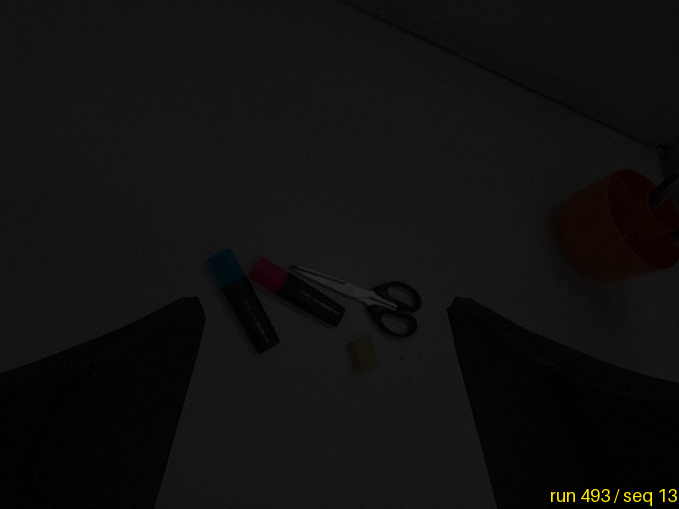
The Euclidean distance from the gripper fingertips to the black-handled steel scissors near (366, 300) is 31 centimeters.
